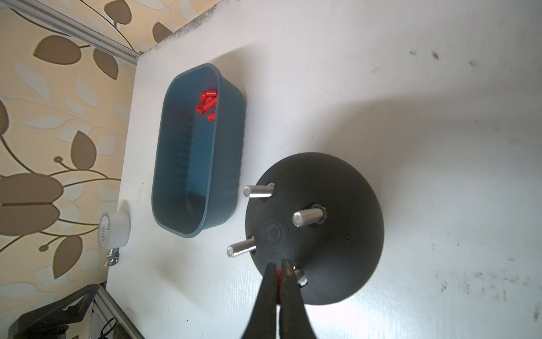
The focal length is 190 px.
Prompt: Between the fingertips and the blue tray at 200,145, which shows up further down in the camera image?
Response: the fingertips

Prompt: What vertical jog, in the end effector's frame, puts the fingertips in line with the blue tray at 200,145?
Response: 4.8 centimeters down

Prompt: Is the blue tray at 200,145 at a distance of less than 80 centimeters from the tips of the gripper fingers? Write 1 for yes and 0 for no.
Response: 1

